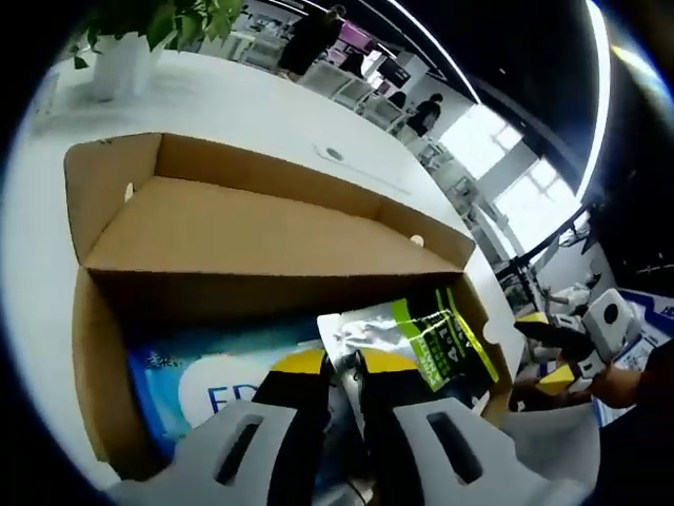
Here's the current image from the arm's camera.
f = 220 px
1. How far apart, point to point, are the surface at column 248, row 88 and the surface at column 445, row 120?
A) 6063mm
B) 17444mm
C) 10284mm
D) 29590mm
A)
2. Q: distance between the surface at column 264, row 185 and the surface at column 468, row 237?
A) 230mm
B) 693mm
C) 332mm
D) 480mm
A)
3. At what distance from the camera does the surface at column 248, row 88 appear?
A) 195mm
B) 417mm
B)
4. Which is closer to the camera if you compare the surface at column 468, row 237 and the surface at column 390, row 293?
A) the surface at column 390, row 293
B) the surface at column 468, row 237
A)
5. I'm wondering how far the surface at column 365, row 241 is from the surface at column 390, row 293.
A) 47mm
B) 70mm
A)
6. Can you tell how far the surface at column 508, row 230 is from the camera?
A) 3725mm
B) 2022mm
A)
